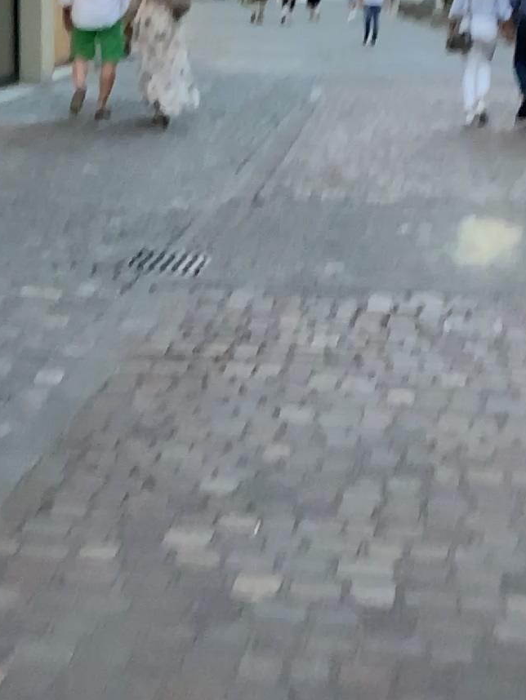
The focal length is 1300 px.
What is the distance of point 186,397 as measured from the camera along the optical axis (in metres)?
4.10

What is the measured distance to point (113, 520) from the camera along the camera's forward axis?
3.18 meters

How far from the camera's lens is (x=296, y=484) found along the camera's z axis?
341 cm

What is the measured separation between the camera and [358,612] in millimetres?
2762

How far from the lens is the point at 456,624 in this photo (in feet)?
9.01

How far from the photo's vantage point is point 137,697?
94.7 inches
